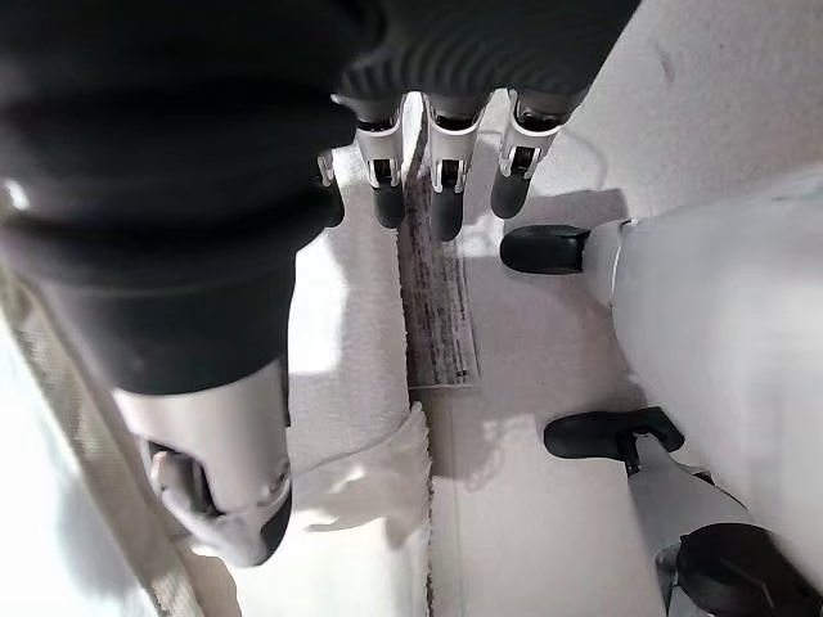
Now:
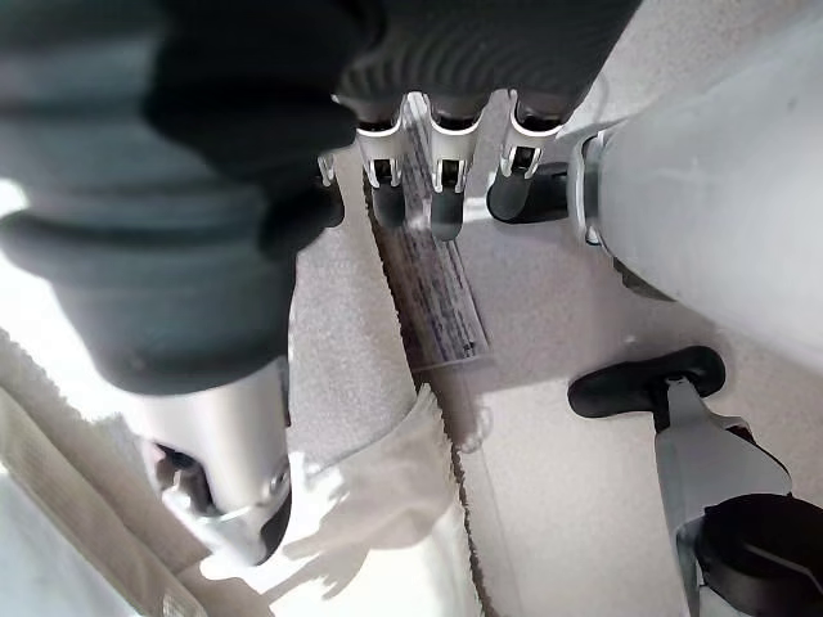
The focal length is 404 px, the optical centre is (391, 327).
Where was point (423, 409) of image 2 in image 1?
[414, 425]
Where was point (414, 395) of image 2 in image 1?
[407, 411]
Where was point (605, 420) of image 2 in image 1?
[573, 462]
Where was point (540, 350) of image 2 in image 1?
[525, 388]
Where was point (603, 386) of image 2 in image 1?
[577, 430]
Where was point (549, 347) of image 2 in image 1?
[533, 387]
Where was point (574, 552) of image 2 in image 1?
[524, 583]
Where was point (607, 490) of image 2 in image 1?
[564, 528]
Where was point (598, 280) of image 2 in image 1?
[586, 334]
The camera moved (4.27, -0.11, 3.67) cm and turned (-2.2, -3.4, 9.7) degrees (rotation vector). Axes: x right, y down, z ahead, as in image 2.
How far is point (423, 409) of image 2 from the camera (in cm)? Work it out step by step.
Match in image 1: (414, 425)
Lens distortion: small
With the camera's turn undone = (414, 425) rotated by (2.2, 3.4, -9.7) degrees = (453, 402)
Parallax in x = 453 − 423 = 30 px
Pixels from centre = 453 − 391 = 62 px
Depth = (focal length × move right − pixels from centre × move ahead) ÷ parallax = (404 × 4.27 − 62 × 3.67) ÷ 30 = (1725.08 − 227.54) ÷ 30 = 1497.54 ÷ 30 = 49.9 cm
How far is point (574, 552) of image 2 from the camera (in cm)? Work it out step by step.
Match in image 1: (524, 583)
Lens distortion: small
With the camera's turn undone = (524, 583) rotated by (2.2, 3.4, -9.7) degrees = (588, 540)
Parallax in x = 588 − 574 = 14 px
Pixels from centre = 588 − 391 = 197 px
Depth = (focal length × move right − pixels from centre × move ahead) ÷ parallax = (404 × 4.27 − 197 × 3.67) ÷ 14 = (1725.08 − 722.99) ÷ 14 = 1002.09 ÷ 14 = 71.6 cm
